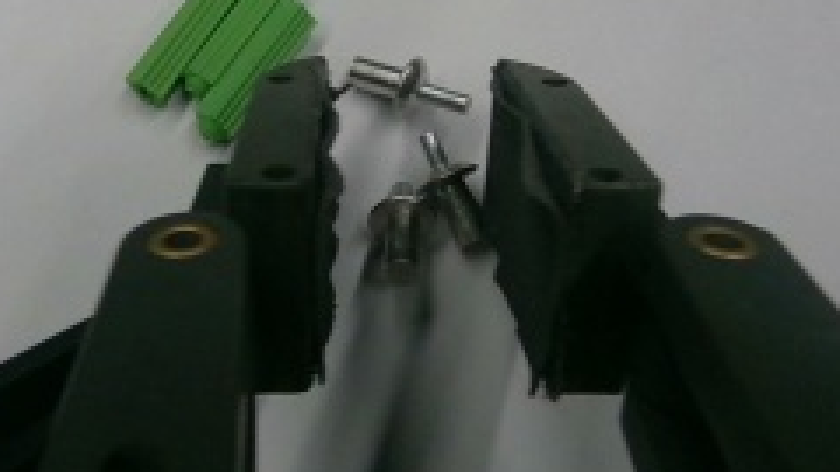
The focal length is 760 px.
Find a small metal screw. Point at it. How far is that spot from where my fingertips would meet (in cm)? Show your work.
Where the fingertips would meet: at (393, 124), depth: about 10.8 cm
Small metal screw: at (400, 218), depth: about 10.6 cm
Forward = object depth - fingertip depth = 10.6 - 10.8 = -0.2 cm
Right of the fingertips: about 0.1 cm
Down from the fingertips: about 1.3 cm
Distance = sqrt(forward^2 + right^2 + down^2) = sqrt((-0.2)^2 + 0.1^2 + 1.3^2) = 1.3 cm
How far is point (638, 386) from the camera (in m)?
0.07
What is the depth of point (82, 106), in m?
0.12
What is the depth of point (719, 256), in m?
0.07
